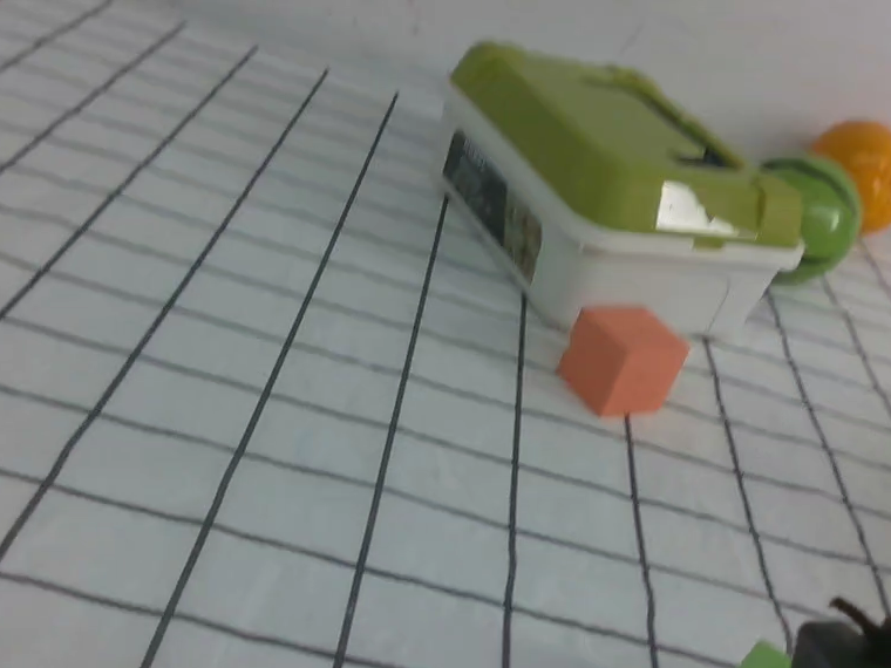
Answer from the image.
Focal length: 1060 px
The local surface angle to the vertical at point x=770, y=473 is 90 deg.
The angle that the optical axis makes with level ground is 28 deg.
